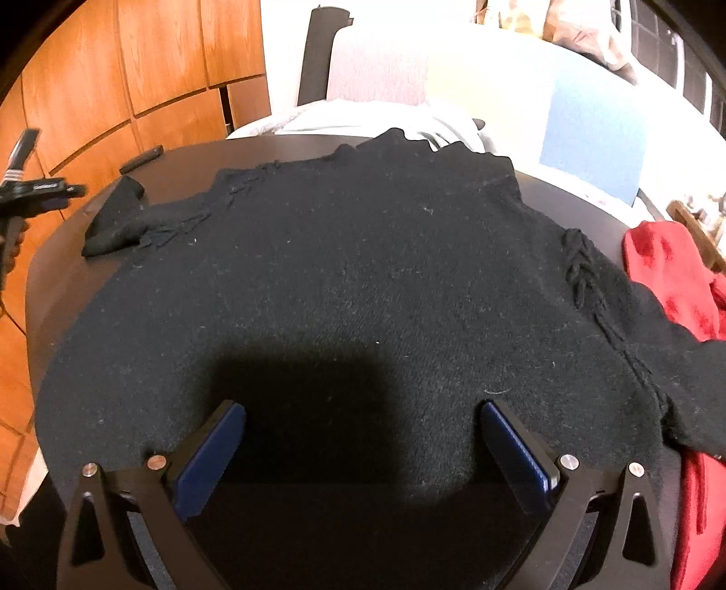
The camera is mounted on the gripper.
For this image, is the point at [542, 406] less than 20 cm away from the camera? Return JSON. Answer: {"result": true}
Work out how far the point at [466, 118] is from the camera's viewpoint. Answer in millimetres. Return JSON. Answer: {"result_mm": 646}
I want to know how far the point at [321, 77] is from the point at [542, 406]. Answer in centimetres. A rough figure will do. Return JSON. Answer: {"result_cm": 121}
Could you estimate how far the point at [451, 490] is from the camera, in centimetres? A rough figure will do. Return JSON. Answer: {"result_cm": 8}
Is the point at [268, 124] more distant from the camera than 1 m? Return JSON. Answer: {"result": false}
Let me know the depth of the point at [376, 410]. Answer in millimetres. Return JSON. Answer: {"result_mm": 105}
